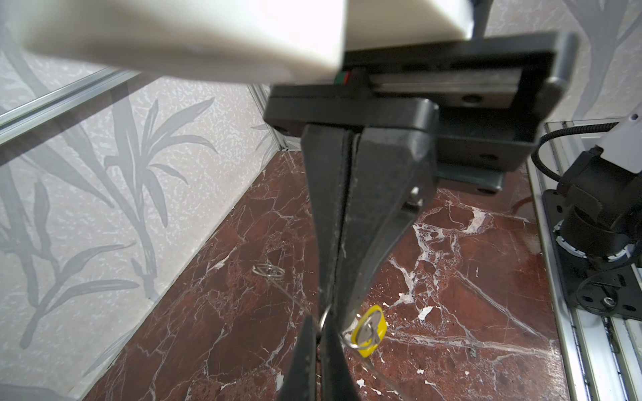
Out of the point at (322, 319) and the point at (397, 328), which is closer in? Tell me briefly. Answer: Going with the point at (322, 319).
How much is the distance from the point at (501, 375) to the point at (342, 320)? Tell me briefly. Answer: My estimate is 32.2 centimeters.
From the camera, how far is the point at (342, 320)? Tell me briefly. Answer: Estimated at 9.2 centimeters.
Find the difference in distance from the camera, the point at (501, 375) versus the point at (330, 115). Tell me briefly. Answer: I'd say 19.2 centimeters.
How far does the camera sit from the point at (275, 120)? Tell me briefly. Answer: Roughly 9.8 centimeters.
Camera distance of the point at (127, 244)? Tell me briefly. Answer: 50.8 centimeters.
